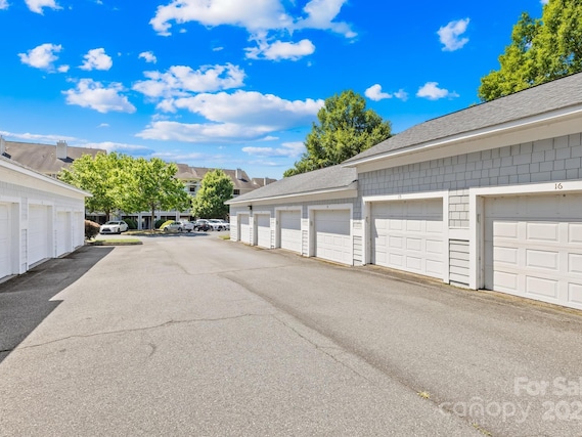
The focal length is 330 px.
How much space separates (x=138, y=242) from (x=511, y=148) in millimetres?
22484

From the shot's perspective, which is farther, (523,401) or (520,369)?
(520,369)

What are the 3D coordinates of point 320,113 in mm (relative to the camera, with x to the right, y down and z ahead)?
(3396, -12079, 38170)

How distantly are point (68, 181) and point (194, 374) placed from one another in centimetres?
4098

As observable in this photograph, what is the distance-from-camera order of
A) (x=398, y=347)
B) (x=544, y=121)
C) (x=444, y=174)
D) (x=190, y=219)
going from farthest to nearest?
(x=190, y=219) > (x=444, y=174) > (x=544, y=121) > (x=398, y=347)

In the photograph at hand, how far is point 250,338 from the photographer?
4741 mm

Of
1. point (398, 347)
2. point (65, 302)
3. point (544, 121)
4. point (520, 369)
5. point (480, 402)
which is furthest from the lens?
point (65, 302)

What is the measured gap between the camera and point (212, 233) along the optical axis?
1360 inches

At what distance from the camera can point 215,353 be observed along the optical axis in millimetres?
4208

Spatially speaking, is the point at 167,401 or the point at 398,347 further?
the point at 398,347

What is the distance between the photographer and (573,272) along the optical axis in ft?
19.5

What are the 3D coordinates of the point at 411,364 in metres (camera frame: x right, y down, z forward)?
(1.40, 1.70, 3.87)

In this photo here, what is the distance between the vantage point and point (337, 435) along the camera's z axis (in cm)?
263

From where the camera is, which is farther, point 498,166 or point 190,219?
point 190,219

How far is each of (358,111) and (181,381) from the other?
3585 cm

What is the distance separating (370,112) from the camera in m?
35.4

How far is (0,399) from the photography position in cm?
320

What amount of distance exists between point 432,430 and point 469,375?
120 centimetres

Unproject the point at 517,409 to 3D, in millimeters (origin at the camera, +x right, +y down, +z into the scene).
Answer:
(2017, 1707, 2966)

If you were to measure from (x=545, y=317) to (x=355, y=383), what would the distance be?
4119 millimetres

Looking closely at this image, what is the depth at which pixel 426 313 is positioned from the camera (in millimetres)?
5872

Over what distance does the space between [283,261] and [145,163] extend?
1020 inches

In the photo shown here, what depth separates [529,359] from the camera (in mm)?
3943
